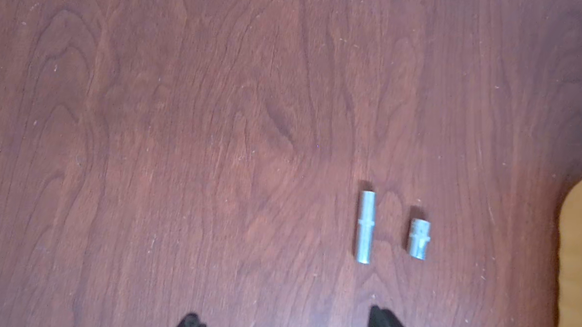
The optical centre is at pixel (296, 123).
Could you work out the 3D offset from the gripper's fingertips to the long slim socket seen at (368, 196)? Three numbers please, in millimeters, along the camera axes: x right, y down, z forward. (53, -5, 139)
